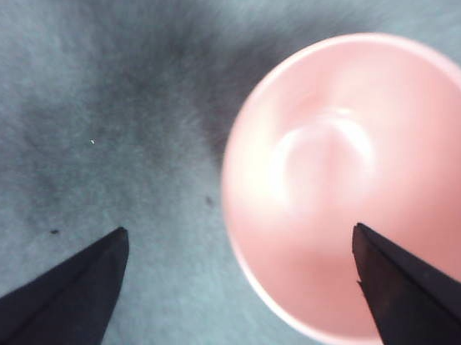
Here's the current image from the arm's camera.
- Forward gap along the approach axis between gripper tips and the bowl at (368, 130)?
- Still 80 millimeters.
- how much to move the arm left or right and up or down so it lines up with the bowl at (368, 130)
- Needs 64 millimeters to the right and 10 millimeters up to point at the bowl at (368, 130).
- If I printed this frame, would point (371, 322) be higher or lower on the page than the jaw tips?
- Point (371, 322) is lower in the frame.
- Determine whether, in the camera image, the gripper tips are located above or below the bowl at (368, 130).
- In the camera image, the gripper tips are below the bowl at (368, 130).
